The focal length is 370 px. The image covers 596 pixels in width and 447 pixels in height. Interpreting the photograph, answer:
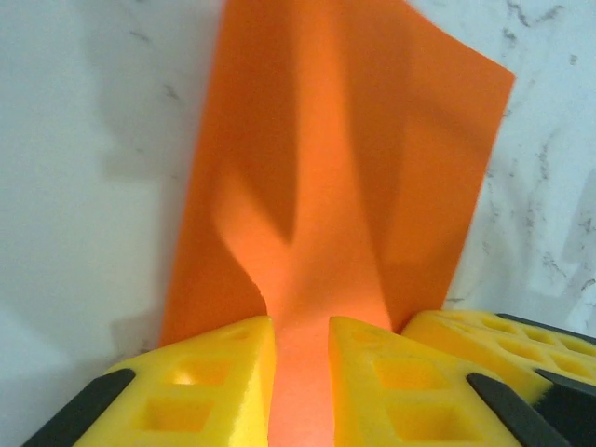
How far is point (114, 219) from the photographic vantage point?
67 mm

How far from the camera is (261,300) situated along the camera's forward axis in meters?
0.09

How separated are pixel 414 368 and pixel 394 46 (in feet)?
0.23

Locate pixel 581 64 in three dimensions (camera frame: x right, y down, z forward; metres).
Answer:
(0.103, -0.057, 0.130)

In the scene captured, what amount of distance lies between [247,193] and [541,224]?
133 mm

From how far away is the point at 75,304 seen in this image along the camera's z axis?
0.07m

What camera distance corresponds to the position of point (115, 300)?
0.232 feet

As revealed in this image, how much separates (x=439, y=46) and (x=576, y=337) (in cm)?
10.5

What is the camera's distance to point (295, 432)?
0.347 feet

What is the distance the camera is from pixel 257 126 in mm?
73

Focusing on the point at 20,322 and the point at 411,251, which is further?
the point at 411,251

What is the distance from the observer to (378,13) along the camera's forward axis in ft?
0.27

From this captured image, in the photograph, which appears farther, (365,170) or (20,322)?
(365,170)

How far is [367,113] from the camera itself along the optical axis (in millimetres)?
87

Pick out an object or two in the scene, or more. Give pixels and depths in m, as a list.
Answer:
- paper [345, 168]: 0.088 m

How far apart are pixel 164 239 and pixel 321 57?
0.163 feet

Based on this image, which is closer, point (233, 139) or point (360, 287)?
point (233, 139)

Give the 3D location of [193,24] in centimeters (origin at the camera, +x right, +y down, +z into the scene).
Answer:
(-1.8, -3.5, 6.4)
